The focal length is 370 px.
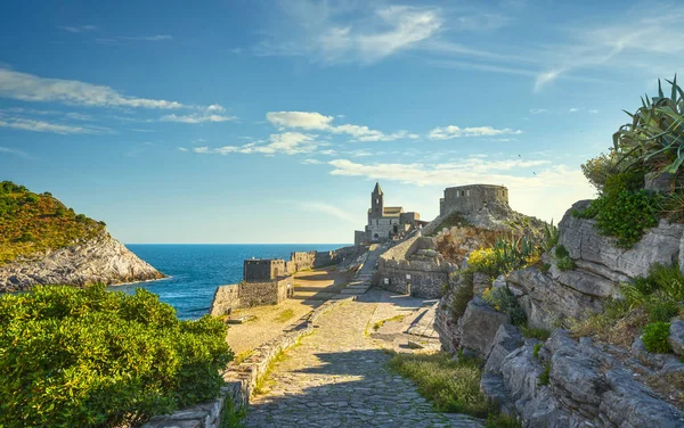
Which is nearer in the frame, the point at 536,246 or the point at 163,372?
the point at 163,372

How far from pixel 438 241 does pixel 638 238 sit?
4028 cm

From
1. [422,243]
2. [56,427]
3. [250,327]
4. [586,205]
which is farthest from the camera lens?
[422,243]

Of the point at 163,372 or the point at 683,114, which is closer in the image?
the point at 163,372

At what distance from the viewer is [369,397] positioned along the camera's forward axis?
31.6 ft

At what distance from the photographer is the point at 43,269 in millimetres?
65500

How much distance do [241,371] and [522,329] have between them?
789 cm

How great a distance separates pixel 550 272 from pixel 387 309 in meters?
18.0

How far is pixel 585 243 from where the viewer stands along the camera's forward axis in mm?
9609

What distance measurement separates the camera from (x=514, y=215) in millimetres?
50812

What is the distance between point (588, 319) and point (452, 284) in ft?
30.7

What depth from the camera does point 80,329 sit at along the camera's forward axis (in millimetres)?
5070

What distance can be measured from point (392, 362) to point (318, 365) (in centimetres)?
272

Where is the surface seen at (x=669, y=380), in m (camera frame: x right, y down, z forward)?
(4.43, 2.26, 5.07)

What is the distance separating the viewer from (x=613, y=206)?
8.95 meters

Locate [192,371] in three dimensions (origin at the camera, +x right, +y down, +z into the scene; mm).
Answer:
(-2580, 2717, 6453)

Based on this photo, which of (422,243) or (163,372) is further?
(422,243)

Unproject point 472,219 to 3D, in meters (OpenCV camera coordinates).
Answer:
(17.63, 0.69, 50.66)

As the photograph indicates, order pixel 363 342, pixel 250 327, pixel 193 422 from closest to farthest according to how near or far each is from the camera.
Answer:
pixel 193 422 → pixel 363 342 → pixel 250 327

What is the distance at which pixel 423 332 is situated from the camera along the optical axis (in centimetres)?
2047

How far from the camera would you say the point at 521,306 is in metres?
11.6

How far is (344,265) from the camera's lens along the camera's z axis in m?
63.5

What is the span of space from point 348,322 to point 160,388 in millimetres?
17929
